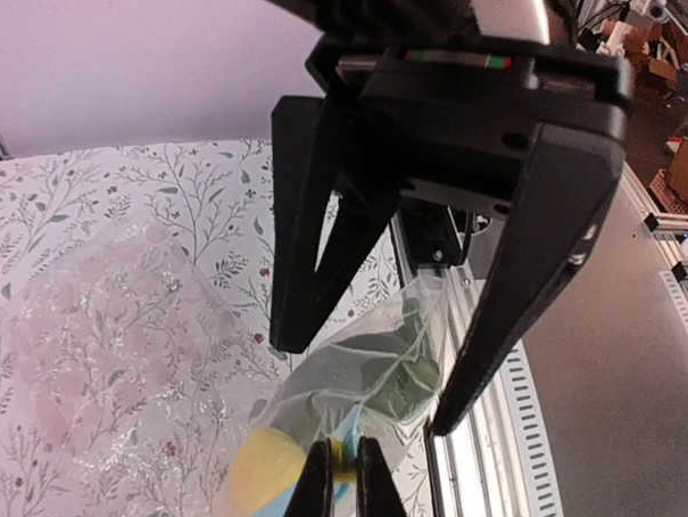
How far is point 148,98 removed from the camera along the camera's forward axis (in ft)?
1.78

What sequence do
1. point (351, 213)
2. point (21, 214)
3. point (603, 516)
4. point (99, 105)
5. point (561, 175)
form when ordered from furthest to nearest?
point (99, 105) > point (21, 214) > point (603, 516) > point (351, 213) > point (561, 175)

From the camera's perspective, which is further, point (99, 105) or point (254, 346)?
point (99, 105)

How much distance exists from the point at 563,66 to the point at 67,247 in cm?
53.9

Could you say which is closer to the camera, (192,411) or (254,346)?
(192,411)

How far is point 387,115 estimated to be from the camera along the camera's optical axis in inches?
4.07

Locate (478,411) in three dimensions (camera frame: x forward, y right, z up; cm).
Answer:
(35.5, 13.5, -15.4)

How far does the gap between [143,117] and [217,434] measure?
1.716 ft

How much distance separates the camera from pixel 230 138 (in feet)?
2.05

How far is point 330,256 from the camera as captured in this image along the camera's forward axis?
140 millimetres

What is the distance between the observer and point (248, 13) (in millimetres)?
460

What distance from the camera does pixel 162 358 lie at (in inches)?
13.99

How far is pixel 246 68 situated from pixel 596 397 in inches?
25.71

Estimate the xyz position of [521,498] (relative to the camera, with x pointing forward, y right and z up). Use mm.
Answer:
(302, 173, -233)

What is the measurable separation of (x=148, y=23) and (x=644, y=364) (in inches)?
32.95

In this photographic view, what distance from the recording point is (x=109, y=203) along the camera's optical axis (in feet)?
1.54

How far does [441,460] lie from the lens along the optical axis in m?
0.32
